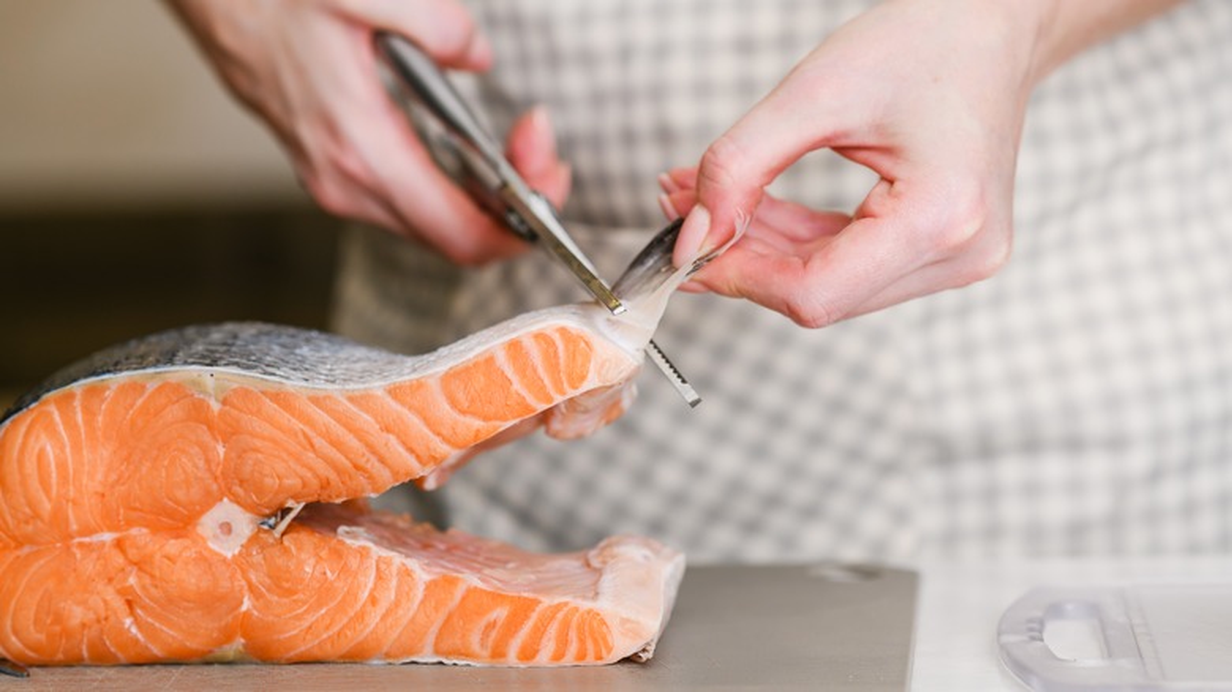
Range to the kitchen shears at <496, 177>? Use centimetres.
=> Approximately 77.9 centimetres.
